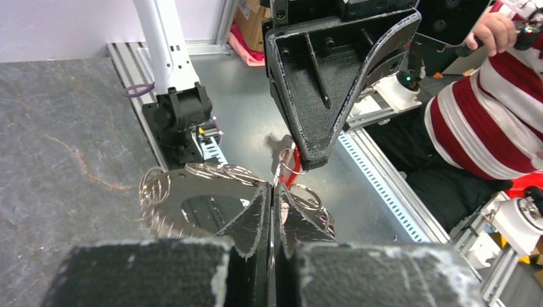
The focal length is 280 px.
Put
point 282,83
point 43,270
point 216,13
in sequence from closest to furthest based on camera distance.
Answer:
point 282,83
point 43,270
point 216,13

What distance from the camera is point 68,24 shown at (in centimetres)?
58.0

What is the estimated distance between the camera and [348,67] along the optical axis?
174 millimetres

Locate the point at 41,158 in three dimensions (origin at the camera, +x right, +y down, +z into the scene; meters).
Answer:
(-0.395, 0.006, 0.462)

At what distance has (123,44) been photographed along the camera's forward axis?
0.68 m

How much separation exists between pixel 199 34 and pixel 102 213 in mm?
551

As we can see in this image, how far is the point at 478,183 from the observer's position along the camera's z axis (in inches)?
33.60

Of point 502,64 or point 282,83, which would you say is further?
point 502,64

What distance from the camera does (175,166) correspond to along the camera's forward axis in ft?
1.76

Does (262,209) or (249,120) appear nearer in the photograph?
(262,209)

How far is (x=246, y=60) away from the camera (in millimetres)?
803

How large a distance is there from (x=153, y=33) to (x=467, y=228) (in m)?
0.87

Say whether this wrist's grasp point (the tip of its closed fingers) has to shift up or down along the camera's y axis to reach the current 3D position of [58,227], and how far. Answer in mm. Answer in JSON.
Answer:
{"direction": "down", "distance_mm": 92}

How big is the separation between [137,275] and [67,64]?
0.73 m

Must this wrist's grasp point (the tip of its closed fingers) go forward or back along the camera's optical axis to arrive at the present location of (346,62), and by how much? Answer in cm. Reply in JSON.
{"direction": "forward", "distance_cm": 2.6}

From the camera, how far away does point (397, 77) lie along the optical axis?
912 mm

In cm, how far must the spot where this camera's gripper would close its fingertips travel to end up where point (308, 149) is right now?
2.9

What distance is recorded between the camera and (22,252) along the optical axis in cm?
38.4

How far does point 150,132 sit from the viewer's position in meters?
0.56

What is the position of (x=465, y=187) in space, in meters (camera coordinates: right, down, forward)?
(0.576, 0.101, 0.832)

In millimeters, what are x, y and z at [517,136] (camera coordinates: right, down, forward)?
(640, -48, 726)

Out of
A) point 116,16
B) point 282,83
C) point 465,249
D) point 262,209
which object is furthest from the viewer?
point 465,249

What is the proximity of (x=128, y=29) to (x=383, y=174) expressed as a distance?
749 millimetres

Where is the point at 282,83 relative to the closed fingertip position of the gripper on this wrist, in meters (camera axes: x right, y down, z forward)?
(0.006, -0.061, 0.017)

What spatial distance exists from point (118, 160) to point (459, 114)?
0.90m

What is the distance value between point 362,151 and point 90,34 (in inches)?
28.89

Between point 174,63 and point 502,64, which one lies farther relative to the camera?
point 502,64
